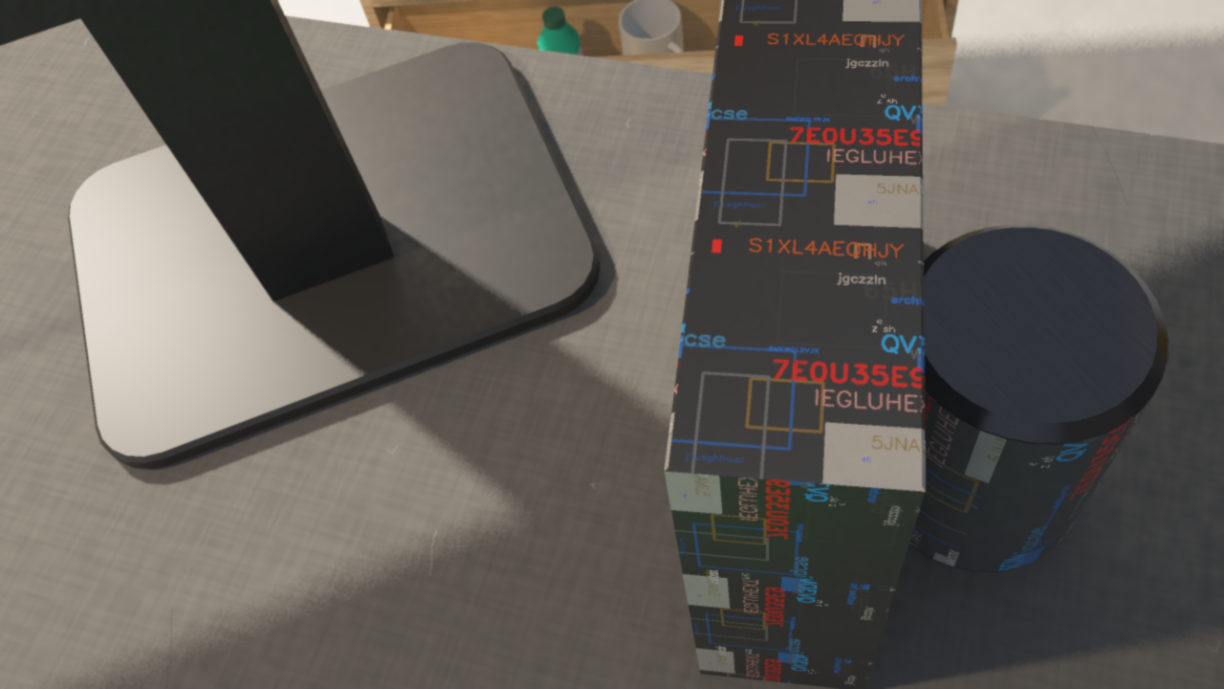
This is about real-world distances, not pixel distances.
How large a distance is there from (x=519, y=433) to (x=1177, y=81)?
1.606m

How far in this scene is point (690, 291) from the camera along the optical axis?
0.266 m

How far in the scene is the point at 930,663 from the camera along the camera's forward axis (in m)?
0.379

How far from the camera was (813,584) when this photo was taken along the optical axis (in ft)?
0.960

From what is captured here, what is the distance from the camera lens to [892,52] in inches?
11.75

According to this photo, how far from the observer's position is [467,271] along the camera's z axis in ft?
1.558

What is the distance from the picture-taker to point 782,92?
29.6 centimetres

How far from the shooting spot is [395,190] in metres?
0.503

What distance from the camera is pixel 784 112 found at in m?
0.292

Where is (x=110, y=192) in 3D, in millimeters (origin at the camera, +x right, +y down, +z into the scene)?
(-235, -71, 523)

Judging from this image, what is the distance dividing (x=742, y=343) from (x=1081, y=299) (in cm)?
12.2

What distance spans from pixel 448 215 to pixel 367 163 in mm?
53

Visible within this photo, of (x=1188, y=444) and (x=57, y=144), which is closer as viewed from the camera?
(x=1188, y=444)

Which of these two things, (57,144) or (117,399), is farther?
(57,144)

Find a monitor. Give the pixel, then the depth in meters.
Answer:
(300, 223), 0.447 meters

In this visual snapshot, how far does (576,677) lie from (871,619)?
0.404ft

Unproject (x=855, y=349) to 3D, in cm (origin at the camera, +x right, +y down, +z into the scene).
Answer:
(5.5, 0.1, 25.3)

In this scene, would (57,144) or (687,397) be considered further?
(57,144)
